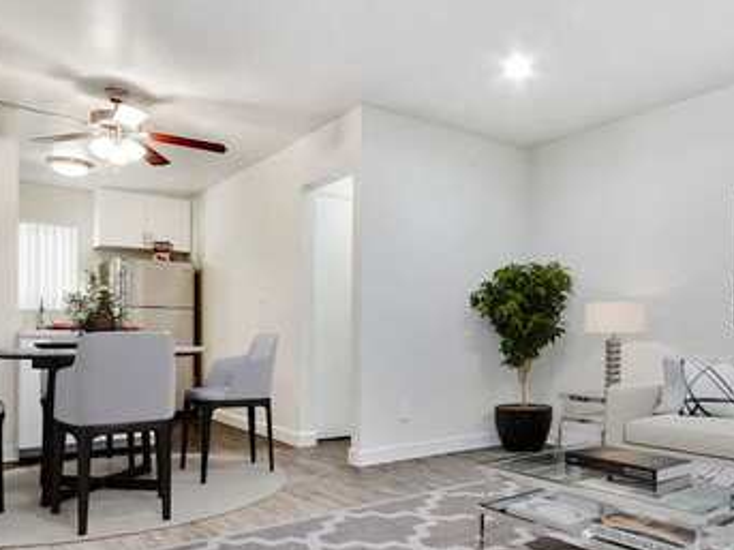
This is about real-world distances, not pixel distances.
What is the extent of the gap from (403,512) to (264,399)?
157 centimetres

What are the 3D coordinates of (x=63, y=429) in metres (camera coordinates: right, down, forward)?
(-1.47, 0.78, 3.44)

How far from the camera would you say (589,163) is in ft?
16.5

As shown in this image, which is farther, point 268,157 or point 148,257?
point 148,257

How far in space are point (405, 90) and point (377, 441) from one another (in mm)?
2467

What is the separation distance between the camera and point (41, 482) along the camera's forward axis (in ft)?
12.7

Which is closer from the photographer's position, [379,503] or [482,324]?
[379,503]

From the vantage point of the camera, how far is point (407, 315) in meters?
4.86

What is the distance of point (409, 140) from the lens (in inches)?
196

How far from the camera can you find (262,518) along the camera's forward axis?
10.8ft

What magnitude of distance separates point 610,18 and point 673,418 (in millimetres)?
2241

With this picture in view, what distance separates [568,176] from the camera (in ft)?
17.2

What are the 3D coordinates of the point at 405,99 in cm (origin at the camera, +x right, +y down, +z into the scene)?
(30, -122, 467)

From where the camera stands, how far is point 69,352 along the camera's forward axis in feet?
11.6

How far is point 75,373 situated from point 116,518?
78cm

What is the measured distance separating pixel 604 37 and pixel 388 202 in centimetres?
190

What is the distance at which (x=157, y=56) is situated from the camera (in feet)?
13.7

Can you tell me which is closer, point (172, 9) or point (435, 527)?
point (435, 527)

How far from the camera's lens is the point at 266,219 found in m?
6.21

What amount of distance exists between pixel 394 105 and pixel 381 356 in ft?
5.96

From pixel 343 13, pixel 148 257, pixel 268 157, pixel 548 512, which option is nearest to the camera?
pixel 548 512

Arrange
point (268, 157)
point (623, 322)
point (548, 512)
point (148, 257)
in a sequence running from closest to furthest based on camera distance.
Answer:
point (548, 512)
point (623, 322)
point (268, 157)
point (148, 257)

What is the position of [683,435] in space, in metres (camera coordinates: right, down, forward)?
(1.75, 0.88, 3.25)
